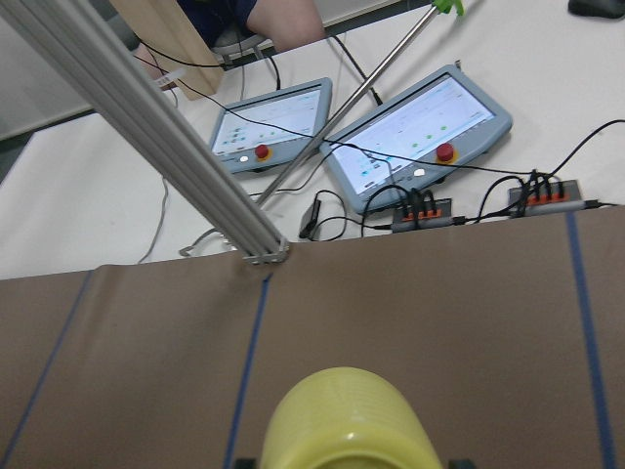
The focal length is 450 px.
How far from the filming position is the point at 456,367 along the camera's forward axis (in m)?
0.491

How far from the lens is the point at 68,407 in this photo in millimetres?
689

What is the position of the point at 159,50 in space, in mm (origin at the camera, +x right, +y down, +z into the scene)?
(-400, -475, 1173)

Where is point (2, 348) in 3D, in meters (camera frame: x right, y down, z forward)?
(-0.578, 0.214, 0.835)

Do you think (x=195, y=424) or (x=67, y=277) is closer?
(x=195, y=424)

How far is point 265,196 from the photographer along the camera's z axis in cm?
88.4

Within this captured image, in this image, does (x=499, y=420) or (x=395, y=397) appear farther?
(x=499, y=420)

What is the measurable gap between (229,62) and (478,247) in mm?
1194

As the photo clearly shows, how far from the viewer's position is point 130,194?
44.99 inches

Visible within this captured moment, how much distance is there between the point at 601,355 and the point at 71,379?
0.733 meters

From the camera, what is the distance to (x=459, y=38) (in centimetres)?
94.8

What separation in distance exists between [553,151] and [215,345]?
0.594m

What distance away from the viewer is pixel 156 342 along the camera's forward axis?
689 mm

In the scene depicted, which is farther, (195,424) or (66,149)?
(66,149)

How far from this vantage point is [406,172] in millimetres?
766

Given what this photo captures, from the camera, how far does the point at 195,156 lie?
1.640 ft

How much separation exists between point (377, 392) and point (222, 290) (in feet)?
1.788
